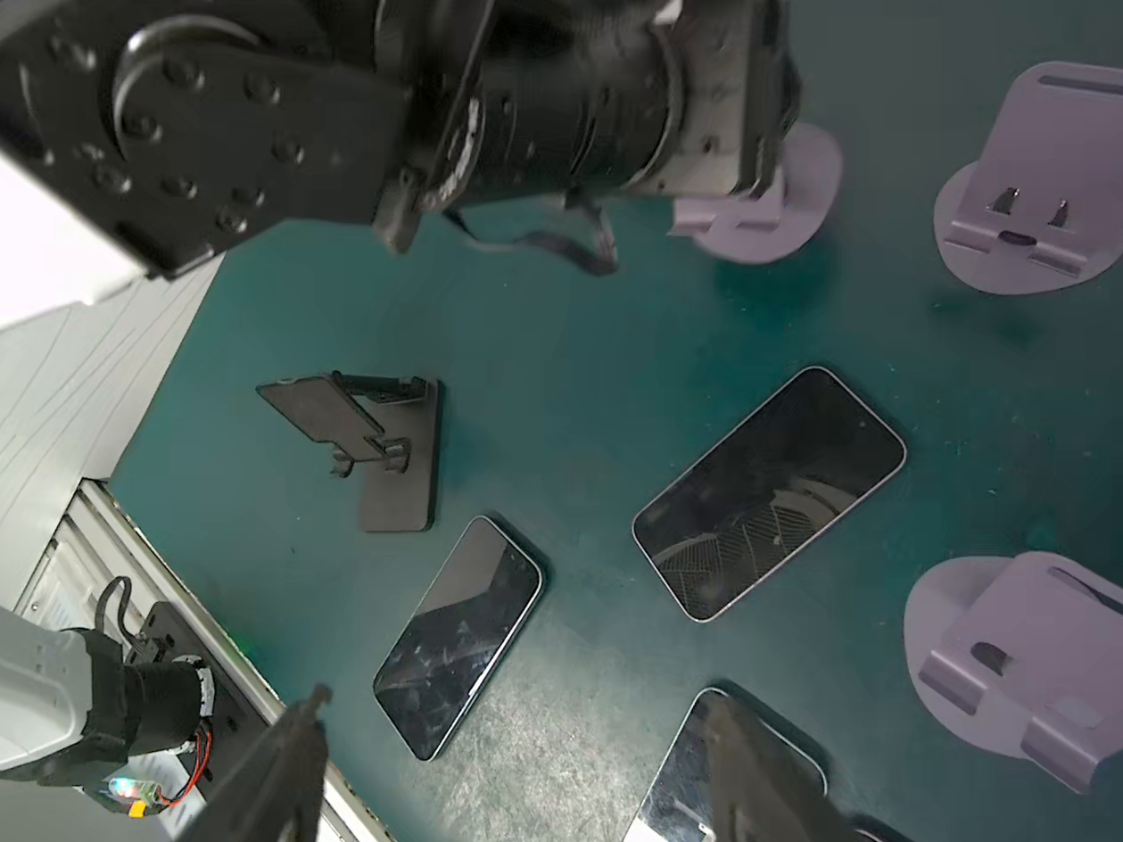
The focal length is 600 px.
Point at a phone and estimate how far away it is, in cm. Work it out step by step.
Pixel: (487, 585)
Edge pixels: (397, 730), (514, 542)
Size in pixels = √((514 − 397)² + (730 − 542)²) = 221 px
Physical size ≈ 14.7 cm
Depth = focal length × physical size ÷ size in pixels = 600 × 14.7 ÷ 221 = 39.9 cm
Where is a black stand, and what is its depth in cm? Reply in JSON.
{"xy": [392, 441], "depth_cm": 44.3}
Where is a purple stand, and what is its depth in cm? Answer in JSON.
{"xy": [1052, 667], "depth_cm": 22.0}
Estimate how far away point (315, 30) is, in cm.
12.0
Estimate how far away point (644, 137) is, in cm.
20.9
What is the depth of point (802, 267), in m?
0.380
